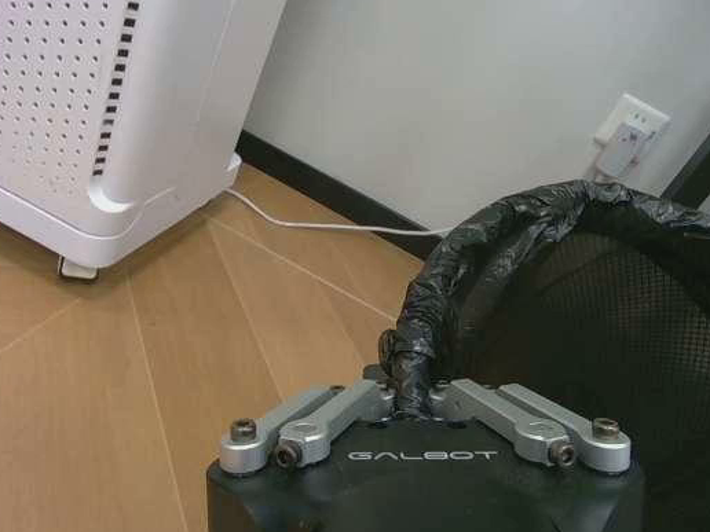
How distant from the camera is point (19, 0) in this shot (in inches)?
18.76

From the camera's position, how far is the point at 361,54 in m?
0.93

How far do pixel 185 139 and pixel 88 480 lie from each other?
35.9 centimetres

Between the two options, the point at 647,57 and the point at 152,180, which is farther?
the point at 647,57

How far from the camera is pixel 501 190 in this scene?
95.4 cm

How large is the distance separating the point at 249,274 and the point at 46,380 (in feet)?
1.03

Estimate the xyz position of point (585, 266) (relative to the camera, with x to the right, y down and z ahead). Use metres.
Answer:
(0.108, 0.000, 0.249)

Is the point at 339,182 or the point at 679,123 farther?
the point at 339,182

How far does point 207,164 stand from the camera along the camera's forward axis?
72.1 cm

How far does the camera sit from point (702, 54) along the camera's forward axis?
0.78m

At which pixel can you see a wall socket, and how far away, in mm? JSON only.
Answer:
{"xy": [630, 132], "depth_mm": 832}

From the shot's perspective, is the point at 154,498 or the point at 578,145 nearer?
the point at 154,498

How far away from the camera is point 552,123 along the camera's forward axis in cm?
88.6

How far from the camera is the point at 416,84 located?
92.3 cm

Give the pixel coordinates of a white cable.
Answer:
(336, 227)

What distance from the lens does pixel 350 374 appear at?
0.71 meters

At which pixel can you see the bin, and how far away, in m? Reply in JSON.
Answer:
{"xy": [624, 311], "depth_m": 0.261}

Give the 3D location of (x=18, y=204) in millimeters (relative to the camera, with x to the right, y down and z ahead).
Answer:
(-353, -65, 577)

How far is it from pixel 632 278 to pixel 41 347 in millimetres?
554

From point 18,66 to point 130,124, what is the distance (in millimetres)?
111
